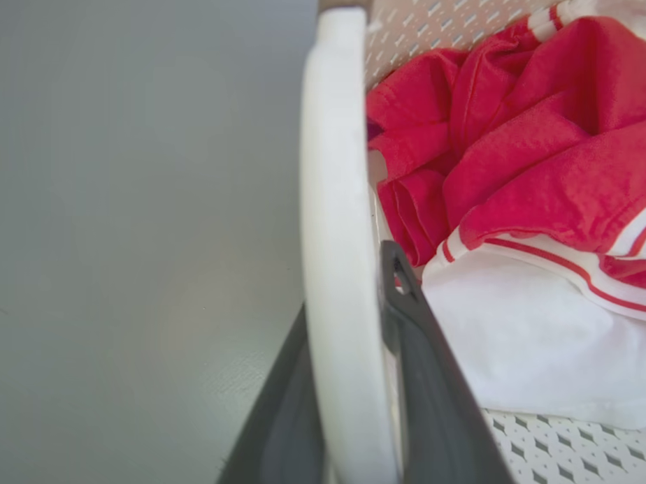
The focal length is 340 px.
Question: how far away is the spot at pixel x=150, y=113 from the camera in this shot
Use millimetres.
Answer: around 192 mm

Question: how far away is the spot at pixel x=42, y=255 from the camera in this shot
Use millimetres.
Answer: around 198 mm

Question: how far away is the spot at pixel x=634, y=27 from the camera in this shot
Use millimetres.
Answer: around 132 mm

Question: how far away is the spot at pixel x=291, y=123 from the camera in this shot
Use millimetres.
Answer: around 195 mm

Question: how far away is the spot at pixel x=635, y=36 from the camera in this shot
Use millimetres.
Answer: around 125 mm

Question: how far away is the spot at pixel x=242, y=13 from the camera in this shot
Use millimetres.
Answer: around 187 mm

